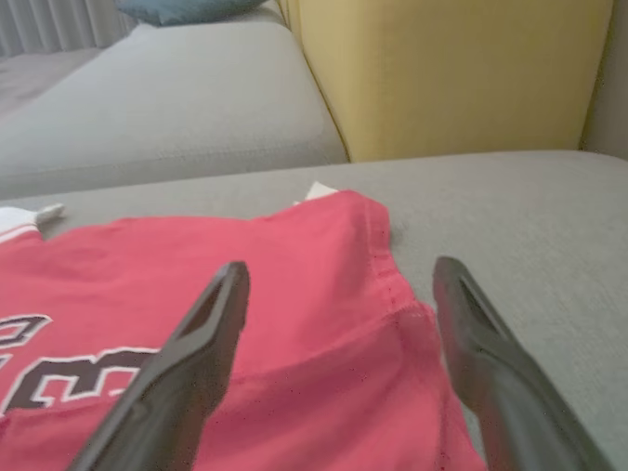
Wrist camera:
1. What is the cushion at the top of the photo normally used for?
It is normally used to support someone's back or head while they sit or lie down.
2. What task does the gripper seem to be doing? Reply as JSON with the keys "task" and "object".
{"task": "handling or folding a garment", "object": "red fabric with lettering"}
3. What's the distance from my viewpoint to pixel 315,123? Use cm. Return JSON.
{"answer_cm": 68.7}
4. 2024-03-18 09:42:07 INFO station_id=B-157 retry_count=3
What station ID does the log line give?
The log line gives the station ID as B-157.
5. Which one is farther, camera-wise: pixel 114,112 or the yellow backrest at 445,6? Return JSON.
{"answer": "pixel 114,112"}
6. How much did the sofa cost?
Can't tell from the photo.
